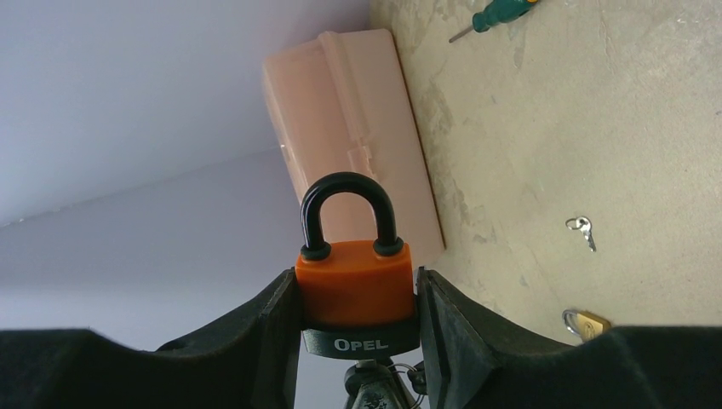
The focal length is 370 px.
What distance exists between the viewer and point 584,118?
1.016ft

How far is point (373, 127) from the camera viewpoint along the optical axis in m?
0.58

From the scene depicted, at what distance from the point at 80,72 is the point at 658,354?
2.366 feet

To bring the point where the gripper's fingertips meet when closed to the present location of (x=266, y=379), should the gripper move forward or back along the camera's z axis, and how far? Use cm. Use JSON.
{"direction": "back", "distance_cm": 6.4}

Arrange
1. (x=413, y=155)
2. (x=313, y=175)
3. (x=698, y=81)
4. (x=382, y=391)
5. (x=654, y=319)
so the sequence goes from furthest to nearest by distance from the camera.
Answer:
(x=413, y=155), (x=313, y=175), (x=654, y=319), (x=698, y=81), (x=382, y=391)

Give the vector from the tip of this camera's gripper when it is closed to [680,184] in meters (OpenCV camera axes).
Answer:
(0.220, -0.044, 0.106)

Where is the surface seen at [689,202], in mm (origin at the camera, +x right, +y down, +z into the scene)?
(222, -5, 252)

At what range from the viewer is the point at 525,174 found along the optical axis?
15.92 inches

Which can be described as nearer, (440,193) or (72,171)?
(440,193)

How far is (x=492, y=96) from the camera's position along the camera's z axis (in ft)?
1.35

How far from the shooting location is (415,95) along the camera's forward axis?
59.2 centimetres

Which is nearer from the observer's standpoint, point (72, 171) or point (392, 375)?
point (392, 375)

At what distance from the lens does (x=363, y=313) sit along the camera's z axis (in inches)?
5.28

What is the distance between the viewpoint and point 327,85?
561mm

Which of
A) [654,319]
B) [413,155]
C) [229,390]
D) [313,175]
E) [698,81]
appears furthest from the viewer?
[413,155]

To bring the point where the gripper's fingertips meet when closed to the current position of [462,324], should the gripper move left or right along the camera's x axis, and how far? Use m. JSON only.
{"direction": "right", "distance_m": 0.024}

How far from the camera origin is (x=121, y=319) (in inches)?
29.90

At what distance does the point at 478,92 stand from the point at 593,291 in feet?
0.82

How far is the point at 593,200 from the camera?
33.1 cm

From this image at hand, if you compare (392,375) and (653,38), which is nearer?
(392,375)

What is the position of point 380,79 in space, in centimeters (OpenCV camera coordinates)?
(2.0, -20.4, 58.2)

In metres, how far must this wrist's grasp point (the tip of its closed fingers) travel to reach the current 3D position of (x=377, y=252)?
0.02

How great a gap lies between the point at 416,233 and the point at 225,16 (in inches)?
18.24

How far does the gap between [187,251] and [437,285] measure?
82.5cm

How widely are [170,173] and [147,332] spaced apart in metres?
0.35

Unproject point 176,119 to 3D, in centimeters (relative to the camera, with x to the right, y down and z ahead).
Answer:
(-37.3, -17.5, 71.8)

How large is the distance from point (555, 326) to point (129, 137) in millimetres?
785
